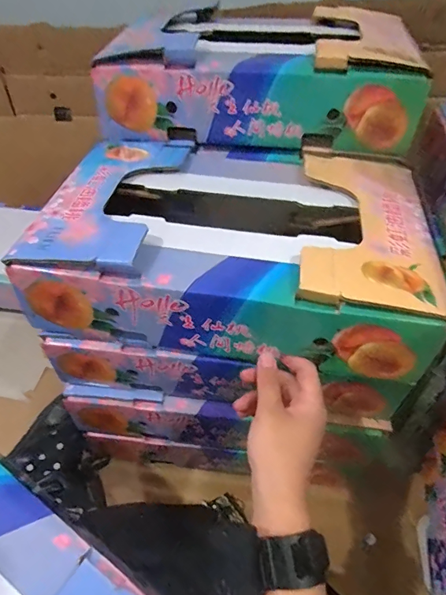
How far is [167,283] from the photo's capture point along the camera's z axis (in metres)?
0.362

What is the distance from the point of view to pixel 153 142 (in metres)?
0.543

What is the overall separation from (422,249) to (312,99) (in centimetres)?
23.1

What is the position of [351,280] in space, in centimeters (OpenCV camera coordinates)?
(10.9, -1.4, 35.8)

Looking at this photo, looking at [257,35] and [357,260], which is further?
[257,35]

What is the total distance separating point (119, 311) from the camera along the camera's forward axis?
1.284 feet

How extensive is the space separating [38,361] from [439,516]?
2.195 feet

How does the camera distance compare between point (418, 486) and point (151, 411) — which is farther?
point (418, 486)

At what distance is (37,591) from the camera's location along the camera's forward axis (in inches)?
11.31

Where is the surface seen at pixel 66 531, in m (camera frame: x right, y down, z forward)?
(-0.126, 0.190, 0.318)

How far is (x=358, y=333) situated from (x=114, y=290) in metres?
0.221

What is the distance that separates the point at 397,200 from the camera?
0.457 meters

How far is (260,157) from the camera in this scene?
1.828 feet

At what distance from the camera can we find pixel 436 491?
0.563 meters

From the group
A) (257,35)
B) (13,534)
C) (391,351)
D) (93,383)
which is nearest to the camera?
(13,534)

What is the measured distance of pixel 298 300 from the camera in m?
0.359

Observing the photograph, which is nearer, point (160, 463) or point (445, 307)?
point (445, 307)

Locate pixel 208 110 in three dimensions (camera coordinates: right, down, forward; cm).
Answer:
(-1.8, -23.2, 52.5)

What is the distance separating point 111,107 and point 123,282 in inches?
10.93

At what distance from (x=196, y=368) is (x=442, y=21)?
2.588 ft

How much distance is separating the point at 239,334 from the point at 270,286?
2.25 inches

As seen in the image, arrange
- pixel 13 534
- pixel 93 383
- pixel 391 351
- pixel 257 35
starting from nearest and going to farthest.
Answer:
pixel 13 534 → pixel 391 351 → pixel 93 383 → pixel 257 35

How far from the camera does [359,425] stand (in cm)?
48.1
